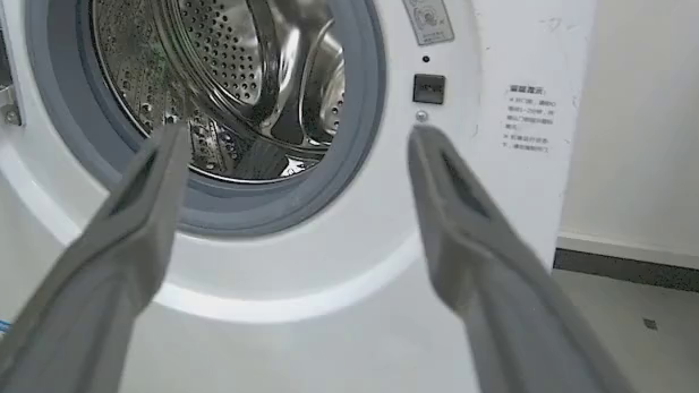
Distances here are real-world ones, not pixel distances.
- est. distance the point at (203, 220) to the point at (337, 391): 20.3 centimetres
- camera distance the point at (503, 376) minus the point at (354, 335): -44.1 centimetres
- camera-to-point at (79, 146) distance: 51.9 centimetres
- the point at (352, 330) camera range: 51.0 centimetres
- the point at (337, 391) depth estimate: 55.2 centimetres
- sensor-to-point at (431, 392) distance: 52.2 centimetres
